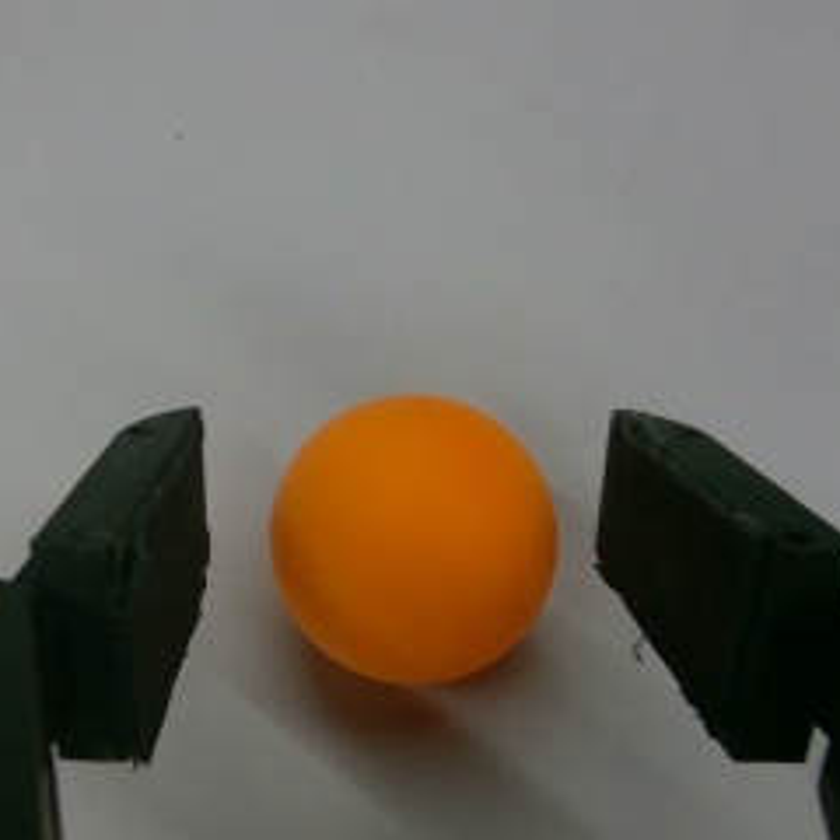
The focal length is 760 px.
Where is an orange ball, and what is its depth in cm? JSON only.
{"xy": [411, 516], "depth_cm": 9.1}
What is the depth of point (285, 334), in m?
0.150
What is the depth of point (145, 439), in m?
0.087
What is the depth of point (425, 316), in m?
0.153
